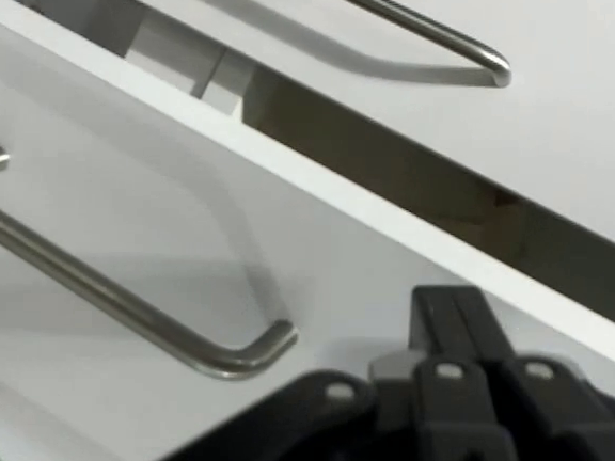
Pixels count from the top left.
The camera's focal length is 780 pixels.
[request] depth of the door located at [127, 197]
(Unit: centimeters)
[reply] 19.9
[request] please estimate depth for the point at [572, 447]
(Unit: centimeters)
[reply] 10.1
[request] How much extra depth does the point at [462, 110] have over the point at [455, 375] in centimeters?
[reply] 19.0
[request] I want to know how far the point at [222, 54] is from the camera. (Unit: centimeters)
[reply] 36.9
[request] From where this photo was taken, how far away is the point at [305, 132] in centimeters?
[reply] 36.8
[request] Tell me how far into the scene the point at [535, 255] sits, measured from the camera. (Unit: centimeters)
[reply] 32.9
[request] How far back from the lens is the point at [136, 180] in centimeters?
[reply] 19.7
